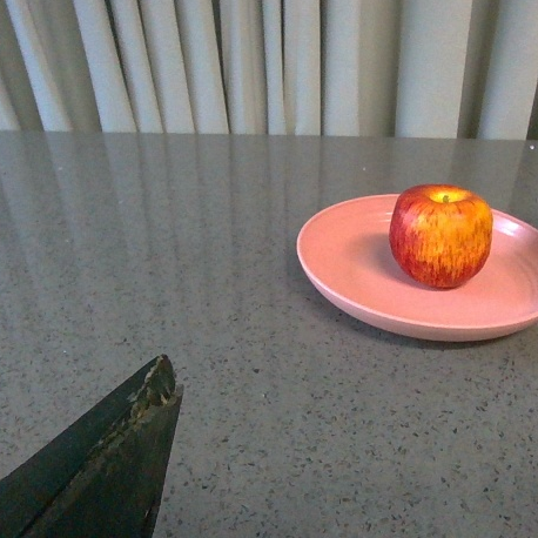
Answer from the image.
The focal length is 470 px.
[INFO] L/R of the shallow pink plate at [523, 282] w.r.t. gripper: Right
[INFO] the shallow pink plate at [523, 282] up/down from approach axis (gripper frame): 11.2 cm down
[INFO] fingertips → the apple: 21.8 cm
